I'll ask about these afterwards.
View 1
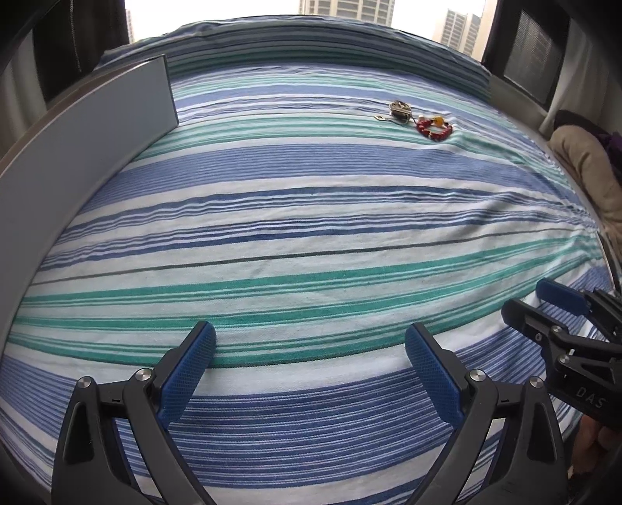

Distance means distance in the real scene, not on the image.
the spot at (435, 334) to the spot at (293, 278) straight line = 9 cm
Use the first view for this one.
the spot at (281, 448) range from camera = 8 cm
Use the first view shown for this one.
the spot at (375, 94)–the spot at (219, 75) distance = 31 cm
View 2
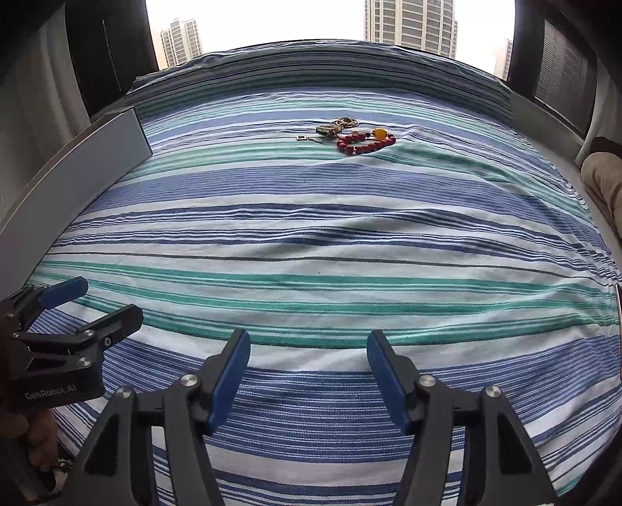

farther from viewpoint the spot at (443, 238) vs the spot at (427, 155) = the spot at (427, 155)
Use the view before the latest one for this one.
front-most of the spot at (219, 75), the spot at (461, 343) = the spot at (461, 343)
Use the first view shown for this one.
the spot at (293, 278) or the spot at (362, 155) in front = the spot at (293, 278)
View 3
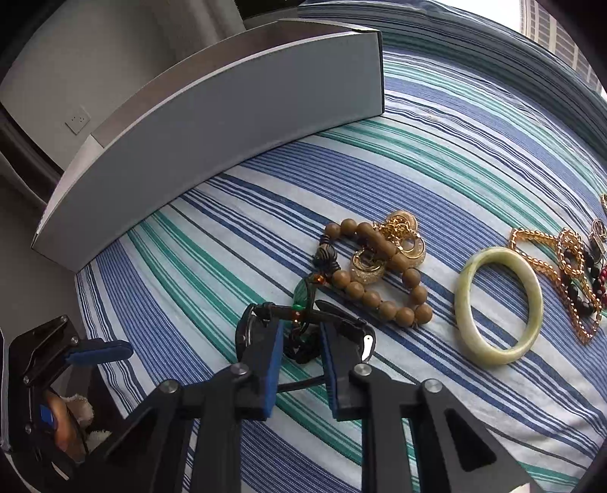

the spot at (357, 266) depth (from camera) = 14 cm
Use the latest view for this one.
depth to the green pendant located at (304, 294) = 13 cm
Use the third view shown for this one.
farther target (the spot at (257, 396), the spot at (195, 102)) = the spot at (195, 102)
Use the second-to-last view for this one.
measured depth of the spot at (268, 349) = 13 cm
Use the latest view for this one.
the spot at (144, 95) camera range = 29 cm
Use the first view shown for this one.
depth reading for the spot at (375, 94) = 32 cm
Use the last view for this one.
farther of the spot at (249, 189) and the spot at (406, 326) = the spot at (249, 189)
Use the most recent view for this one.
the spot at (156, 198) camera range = 21 cm
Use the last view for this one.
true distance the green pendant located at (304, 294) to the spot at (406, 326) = 6 cm
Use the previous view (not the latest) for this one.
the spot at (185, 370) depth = 12 cm
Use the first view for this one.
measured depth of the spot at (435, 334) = 12 cm
